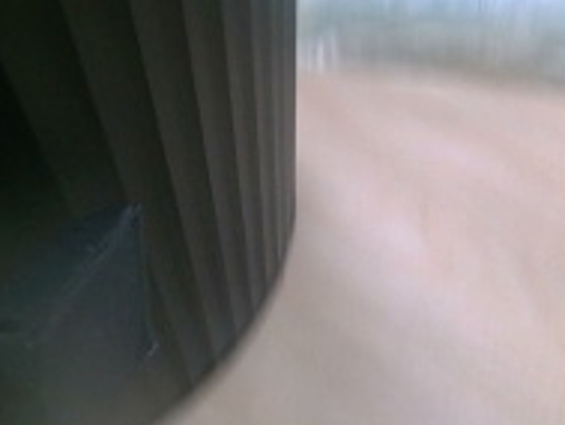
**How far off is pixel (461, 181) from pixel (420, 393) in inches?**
Roughly 3.1 inches in a straight line.

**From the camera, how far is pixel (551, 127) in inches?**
9.1 inches.

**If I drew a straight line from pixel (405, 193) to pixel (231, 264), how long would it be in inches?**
Roughly 3.3 inches in a straight line.

